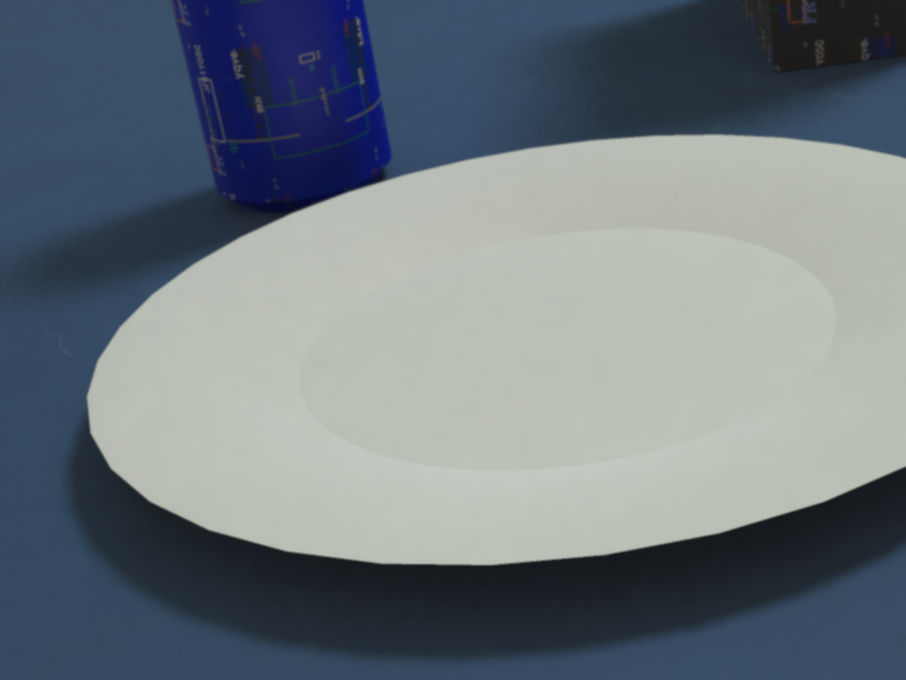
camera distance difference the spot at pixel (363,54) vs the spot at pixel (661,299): 11 centimeters
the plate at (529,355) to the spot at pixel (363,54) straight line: 17 centimeters
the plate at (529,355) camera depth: 35 centimeters
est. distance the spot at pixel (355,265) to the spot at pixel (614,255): 7 centimeters
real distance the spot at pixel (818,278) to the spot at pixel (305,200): 18 centimeters
